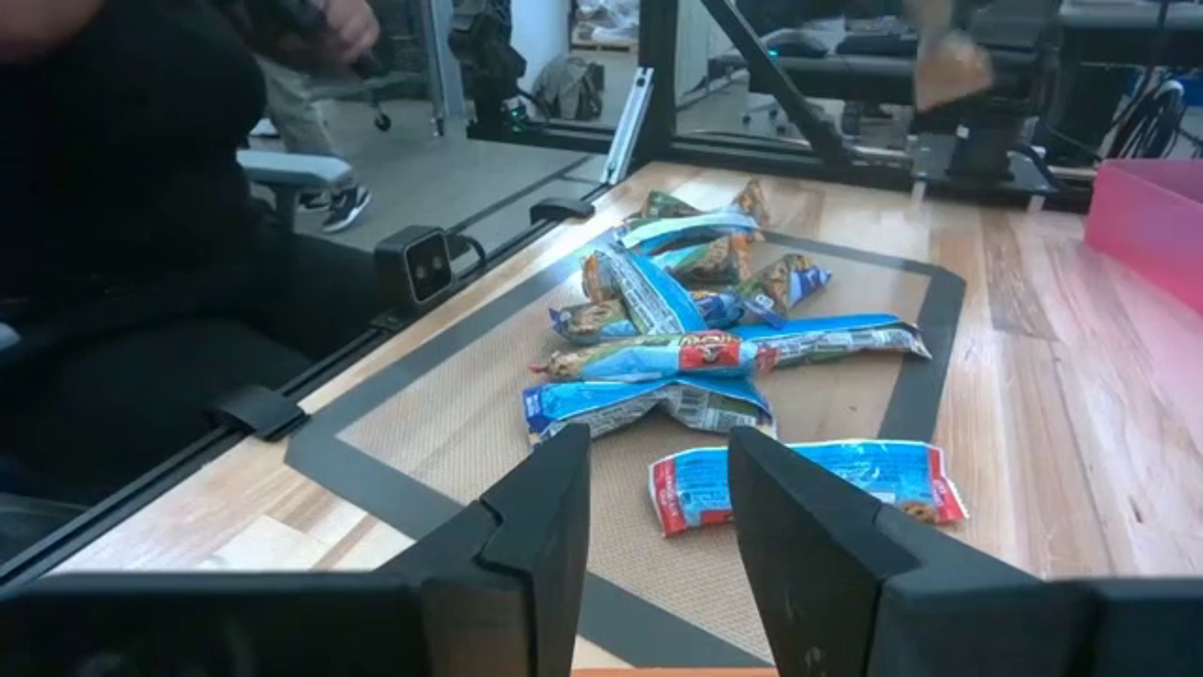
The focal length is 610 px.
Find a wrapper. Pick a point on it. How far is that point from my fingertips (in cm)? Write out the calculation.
Where the fingertips would meet: at (663, 444), depth ≈ 10.9 cm
Wrapper: at (717, 405), depth ≈ 30.6 cm
Forward = object depth - fingertip depth = 30.6 - 10.9 = 19.7 cm
Right of the fingertips ≈ 4.6 cm
Down from the fingertips ≈ 1.4 cm
Distance = √(forward² + right² + down²) = √(19.7² + 4.6² + 1.4²) = 20.3 cm
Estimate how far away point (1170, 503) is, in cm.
27.5
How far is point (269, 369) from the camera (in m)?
0.425
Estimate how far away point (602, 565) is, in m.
0.250
